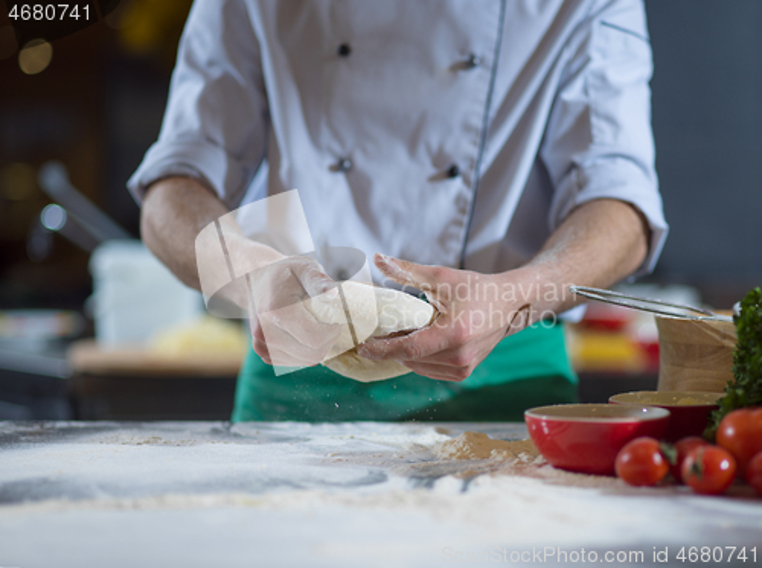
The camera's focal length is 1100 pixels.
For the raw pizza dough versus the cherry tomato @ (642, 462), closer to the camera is the cherry tomato.
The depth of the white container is 81.0 inches.
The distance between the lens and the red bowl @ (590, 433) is 35.0 inches.
